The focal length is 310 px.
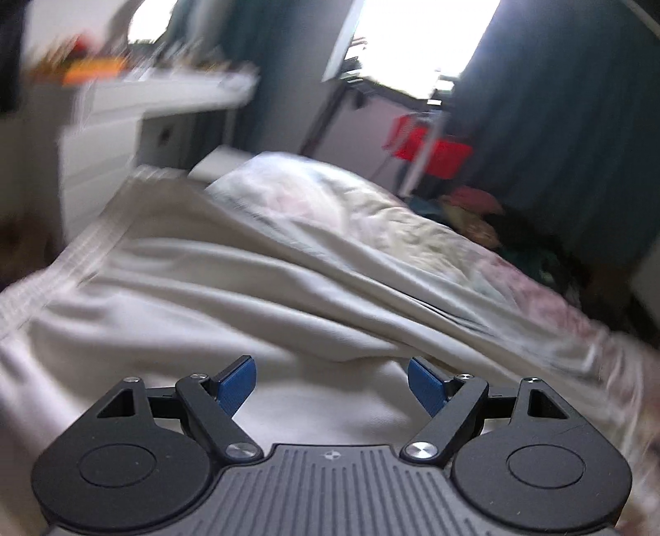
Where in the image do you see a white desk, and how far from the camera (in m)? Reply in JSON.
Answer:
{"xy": [136, 107], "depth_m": 0.769}

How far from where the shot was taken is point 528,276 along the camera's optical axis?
116.8 centimetres

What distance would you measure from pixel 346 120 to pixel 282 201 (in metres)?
1.314

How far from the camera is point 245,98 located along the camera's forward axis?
1.367 metres

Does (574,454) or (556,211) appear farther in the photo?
(556,211)

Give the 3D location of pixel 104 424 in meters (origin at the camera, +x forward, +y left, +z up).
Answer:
(0.060, 0.060, -0.035)

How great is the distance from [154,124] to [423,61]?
149.9 cm

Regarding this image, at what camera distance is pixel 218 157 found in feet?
3.840

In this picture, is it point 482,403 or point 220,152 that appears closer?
point 482,403

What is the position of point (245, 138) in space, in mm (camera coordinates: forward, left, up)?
(1575, 494, 889)

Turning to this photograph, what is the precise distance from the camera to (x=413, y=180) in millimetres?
1162

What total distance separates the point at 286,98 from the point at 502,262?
1.511 metres

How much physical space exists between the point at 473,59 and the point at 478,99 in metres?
0.230

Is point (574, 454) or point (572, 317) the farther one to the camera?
point (572, 317)

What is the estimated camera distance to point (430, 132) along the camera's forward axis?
1.053 meters

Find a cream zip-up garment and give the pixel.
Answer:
[231, 297]

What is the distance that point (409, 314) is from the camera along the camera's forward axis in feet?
1.204

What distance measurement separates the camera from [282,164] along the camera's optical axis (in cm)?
64.2

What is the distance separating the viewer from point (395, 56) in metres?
1.333
